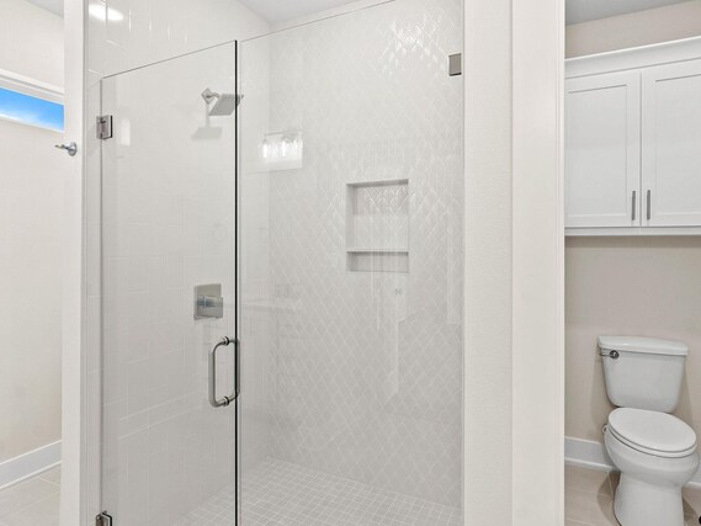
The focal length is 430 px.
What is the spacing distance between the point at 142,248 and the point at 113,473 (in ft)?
2.84

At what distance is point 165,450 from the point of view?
1.58 meters

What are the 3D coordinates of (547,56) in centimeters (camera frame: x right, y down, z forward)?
(46, -48, 98)

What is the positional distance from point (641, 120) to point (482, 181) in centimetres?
183

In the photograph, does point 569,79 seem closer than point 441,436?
No

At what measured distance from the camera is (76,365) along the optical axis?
168 centimetres

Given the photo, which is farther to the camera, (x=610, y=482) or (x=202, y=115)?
(x=610, y=482)

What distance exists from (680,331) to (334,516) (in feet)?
7.35

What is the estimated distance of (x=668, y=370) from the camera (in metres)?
2.29

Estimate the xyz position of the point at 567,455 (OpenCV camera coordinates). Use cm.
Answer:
(139, 123, 269)

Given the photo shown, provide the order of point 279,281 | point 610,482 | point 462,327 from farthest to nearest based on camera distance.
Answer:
1. point 610,482
2. point 279,281
3. point 462,327

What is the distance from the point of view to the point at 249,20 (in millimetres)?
1776

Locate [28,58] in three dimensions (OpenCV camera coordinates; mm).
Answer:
(-1785, -1138, 2455)

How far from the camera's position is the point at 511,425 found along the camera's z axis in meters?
1.02

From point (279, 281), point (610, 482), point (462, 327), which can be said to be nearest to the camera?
point (462, 327)

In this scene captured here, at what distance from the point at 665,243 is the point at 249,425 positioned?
2436mm

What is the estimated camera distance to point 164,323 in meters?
1.61

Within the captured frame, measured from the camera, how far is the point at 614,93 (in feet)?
7.65

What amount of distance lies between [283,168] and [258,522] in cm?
116

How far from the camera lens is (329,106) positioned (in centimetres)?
133

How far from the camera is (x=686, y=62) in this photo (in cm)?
217

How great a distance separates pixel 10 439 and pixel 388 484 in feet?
7.51

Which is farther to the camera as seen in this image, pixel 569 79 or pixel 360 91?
pixel 569 79
